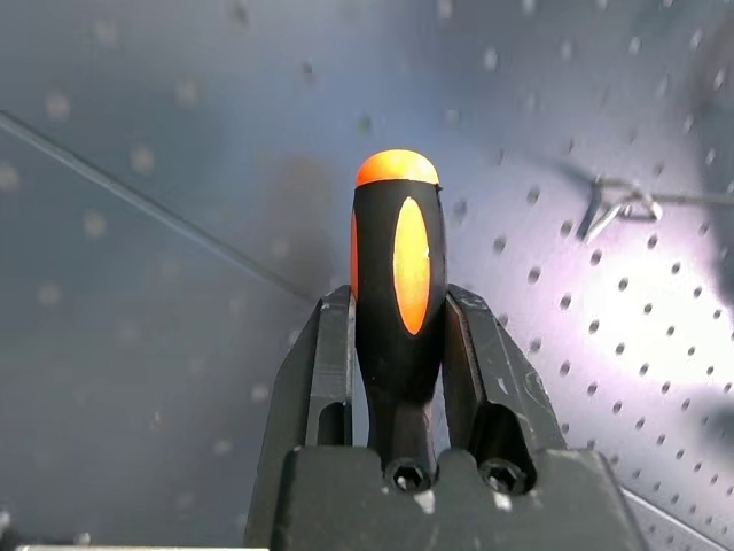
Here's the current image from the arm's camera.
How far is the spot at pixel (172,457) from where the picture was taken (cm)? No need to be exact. It's about 16 cm away.
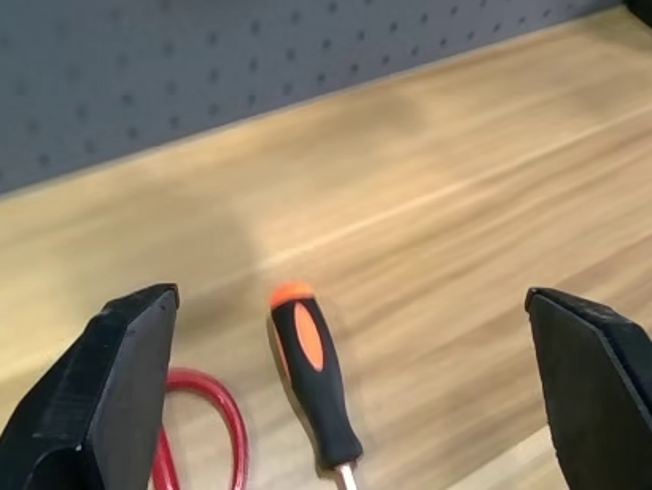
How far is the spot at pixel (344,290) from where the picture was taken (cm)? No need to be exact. It's about 32 cm away.
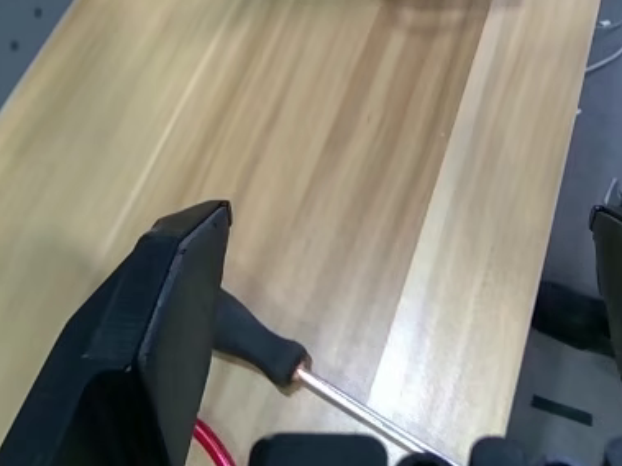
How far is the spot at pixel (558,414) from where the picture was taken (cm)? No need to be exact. It's about 78 cm away.
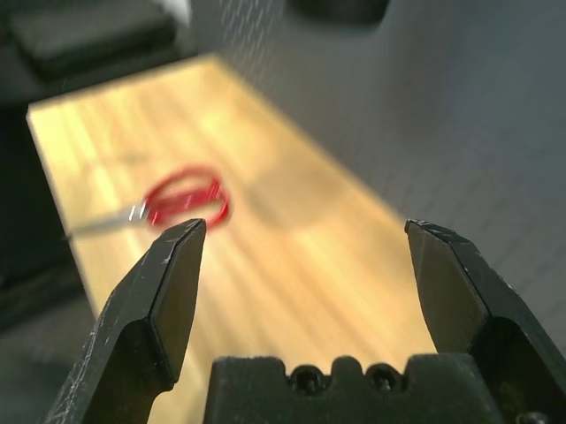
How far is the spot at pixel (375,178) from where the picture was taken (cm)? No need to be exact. It's about 36 cm away.
